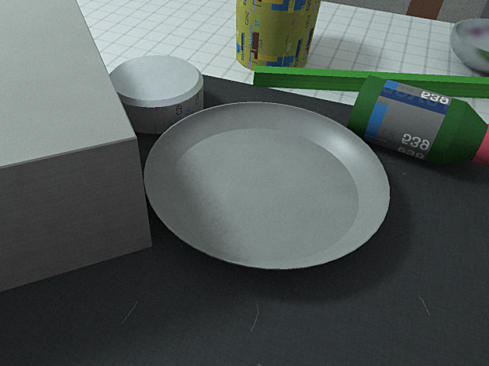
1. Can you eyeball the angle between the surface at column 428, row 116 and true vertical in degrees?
approx. 47°
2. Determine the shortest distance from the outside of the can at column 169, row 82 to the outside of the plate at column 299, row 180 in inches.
approx. 0.3 inches
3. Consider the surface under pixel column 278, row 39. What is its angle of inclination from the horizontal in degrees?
approx. 87°
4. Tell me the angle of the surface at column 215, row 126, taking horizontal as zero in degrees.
approx. 39°
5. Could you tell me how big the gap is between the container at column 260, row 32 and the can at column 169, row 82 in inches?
approx. 3.0 inches
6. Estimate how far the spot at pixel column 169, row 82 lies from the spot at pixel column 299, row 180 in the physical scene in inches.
approx. 5.5 inches
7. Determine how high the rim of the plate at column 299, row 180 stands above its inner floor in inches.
approx. 0.6 inches
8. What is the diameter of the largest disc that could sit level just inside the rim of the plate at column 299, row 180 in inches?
approx. 6.7 inches
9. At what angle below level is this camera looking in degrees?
approx. 44°
